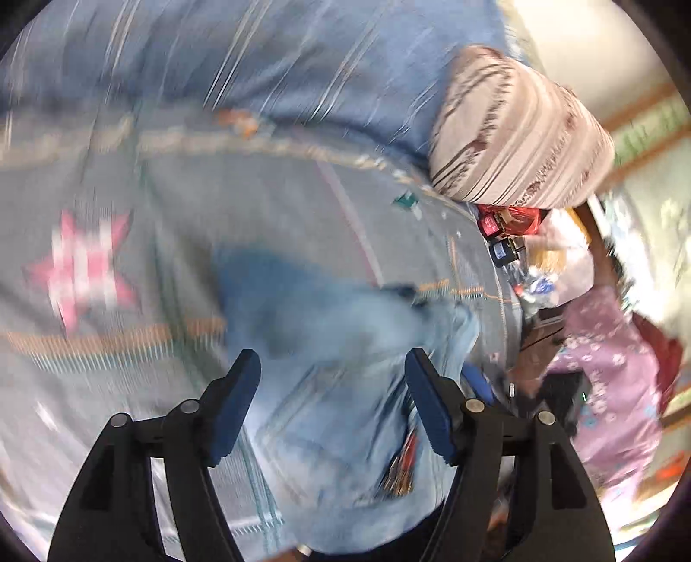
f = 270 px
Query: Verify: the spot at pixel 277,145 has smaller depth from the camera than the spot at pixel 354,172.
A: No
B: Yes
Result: B
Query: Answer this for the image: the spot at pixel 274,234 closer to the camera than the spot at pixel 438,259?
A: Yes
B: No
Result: A
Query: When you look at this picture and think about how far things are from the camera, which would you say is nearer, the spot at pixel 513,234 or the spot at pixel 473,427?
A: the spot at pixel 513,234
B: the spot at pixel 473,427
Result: B
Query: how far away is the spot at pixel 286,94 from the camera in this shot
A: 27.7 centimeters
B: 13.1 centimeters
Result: A
